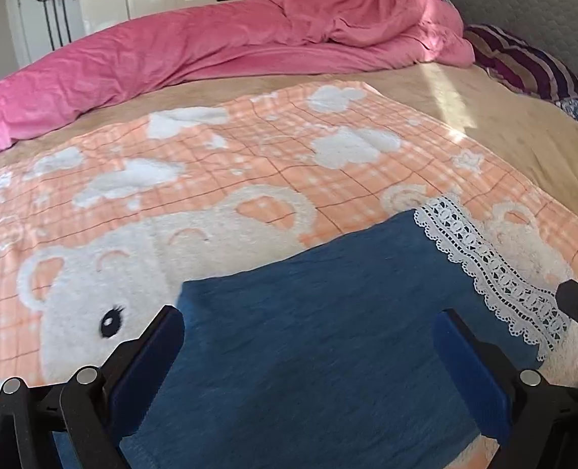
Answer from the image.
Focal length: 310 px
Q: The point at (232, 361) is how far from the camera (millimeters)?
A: The distance from the camera to the point at (232, 361) is 210 mm.
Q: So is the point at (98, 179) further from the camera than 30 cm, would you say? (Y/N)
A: Y
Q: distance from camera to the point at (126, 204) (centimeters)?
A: The point at (126, 204) has a depth from the camera of 36.3 cm.
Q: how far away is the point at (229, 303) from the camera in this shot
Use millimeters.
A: The point at (229, 303) lies at roughly 243 mm from the camera.
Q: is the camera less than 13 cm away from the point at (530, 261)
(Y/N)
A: N
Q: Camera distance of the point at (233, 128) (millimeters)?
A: Looking through the camera, the point at (233, 128) is about 476 mm away.
